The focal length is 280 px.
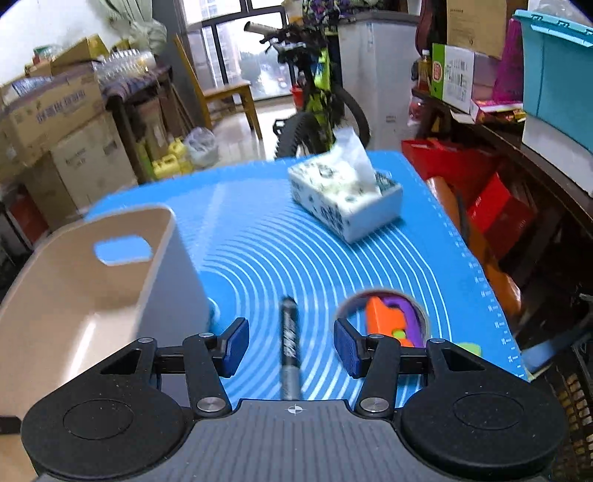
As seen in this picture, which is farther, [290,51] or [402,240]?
[290,51]

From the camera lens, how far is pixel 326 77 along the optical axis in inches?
35.55

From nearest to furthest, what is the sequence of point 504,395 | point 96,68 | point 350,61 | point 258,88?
point 504,395 → point 96,68 → point 350,61 → point 258,88

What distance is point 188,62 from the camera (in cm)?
140.1

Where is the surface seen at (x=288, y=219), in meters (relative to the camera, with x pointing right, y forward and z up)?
(-0.009, 0.368, 0.055)

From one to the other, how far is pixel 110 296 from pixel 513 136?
0.919 meters

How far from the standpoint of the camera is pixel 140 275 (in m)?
0.265

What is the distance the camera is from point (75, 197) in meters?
0.707

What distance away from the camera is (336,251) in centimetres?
31.4

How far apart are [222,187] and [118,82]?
965 mm

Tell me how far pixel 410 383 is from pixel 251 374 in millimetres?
134

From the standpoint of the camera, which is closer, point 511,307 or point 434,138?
point 511,307

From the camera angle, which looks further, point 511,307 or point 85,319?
point 511,307

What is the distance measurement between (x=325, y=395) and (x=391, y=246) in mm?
186

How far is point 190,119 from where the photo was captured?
1705 millimetres

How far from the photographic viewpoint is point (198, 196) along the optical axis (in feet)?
1.472

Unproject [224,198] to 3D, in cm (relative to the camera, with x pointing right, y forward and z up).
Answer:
(-11.4, 43.2, 10.2)

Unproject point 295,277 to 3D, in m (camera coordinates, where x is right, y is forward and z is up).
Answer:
(0.001, 0.295, -0.017)

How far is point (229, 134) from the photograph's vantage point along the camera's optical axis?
2.144 meters

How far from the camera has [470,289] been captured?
247 millimetres

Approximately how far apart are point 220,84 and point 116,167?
2.114 metres

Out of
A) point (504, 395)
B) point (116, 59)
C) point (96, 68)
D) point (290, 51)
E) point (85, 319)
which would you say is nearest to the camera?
point (504, 395)

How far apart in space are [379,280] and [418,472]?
0.248 metres
